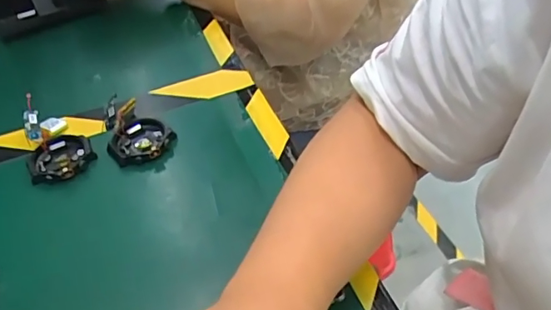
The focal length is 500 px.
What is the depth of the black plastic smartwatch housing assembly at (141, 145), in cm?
43.2
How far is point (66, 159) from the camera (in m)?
0.420
